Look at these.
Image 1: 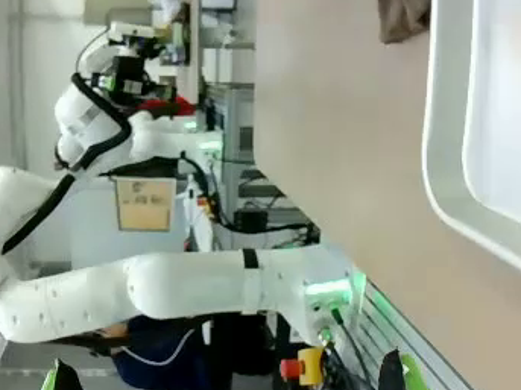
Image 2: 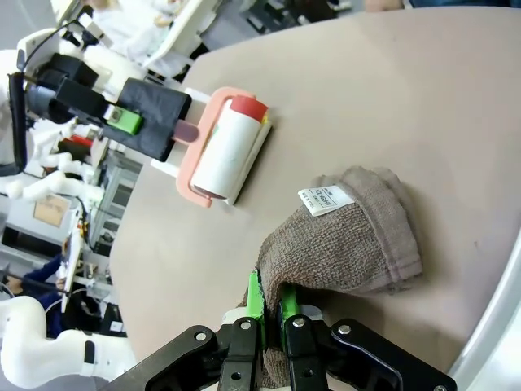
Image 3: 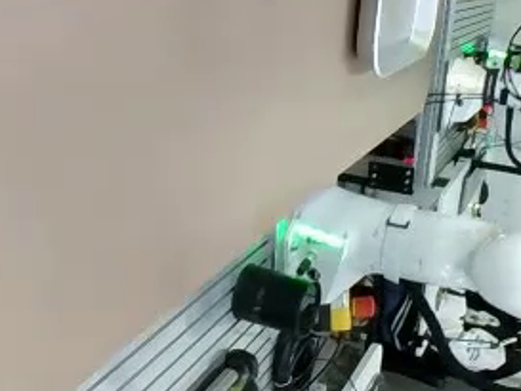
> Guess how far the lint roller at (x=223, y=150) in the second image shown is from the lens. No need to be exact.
about 309 mm
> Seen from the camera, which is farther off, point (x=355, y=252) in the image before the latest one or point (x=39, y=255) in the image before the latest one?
point (x=39, y=255) in the image before the latest one
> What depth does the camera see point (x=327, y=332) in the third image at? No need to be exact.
about 1178 mm
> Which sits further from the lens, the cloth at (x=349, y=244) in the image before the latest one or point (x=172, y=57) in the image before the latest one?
point (x=172, y=57) in the image before the latest one
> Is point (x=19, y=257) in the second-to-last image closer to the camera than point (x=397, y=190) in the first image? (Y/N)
N
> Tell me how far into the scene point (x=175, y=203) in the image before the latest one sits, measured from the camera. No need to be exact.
about 483 mm
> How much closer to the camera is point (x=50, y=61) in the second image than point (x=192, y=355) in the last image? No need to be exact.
550 mm
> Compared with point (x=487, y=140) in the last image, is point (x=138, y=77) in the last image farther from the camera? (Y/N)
N
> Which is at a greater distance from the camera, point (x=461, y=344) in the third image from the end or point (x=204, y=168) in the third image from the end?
point (x=204, y=168) in the third image from the end
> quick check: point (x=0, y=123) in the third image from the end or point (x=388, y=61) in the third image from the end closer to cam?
point (x=388, y=61) in the third image from the end
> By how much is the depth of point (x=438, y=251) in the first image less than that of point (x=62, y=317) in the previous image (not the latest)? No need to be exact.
1442 mm
